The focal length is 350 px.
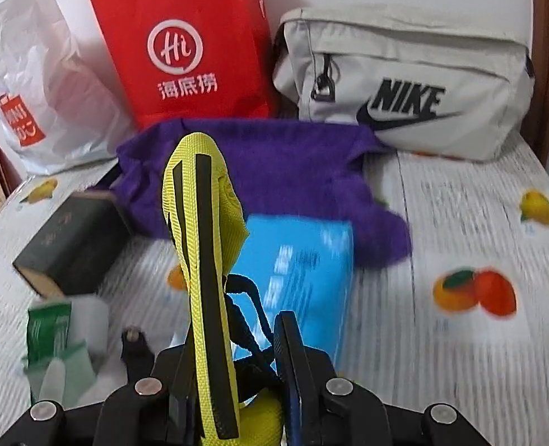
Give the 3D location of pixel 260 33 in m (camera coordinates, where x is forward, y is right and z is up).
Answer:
(0.449, -0.016, 0.275)

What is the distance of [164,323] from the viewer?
0.29 metres

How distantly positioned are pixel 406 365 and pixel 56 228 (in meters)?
0.35

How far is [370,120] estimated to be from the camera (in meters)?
0.42

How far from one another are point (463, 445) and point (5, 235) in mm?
599

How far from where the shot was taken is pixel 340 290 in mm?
228

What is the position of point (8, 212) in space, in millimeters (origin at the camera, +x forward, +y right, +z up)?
(477, -467, 23)

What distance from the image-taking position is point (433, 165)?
40.9cm

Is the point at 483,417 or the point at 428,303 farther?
the point at 428,303

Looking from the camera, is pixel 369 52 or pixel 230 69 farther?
pixel 230 69

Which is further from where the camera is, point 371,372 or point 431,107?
point 431,107

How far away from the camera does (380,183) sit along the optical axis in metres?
0.39

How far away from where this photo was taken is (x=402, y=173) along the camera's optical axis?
402mm

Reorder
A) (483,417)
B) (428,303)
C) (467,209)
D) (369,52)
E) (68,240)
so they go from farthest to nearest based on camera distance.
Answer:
(369,52), (467,209), (68,240), (428,303), (483,417)

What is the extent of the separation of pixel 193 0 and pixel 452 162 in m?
0.41

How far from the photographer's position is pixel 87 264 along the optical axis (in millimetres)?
309

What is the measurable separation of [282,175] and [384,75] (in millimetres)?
179

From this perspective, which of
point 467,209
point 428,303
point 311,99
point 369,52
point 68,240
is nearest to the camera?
point 428,303

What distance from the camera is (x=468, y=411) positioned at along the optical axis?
192 mm

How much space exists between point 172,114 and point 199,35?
5.66 inches

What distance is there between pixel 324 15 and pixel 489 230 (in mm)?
316

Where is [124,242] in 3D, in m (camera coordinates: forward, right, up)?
(0.362, -0.169, -0.021)

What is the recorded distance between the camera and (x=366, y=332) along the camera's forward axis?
0.26m
